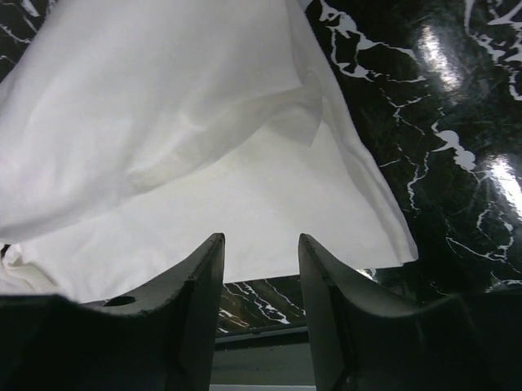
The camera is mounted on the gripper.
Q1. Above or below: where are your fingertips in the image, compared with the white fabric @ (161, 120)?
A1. below

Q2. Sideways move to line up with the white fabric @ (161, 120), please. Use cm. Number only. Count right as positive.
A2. -5.8

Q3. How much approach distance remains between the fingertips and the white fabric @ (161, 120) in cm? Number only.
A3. 7.3

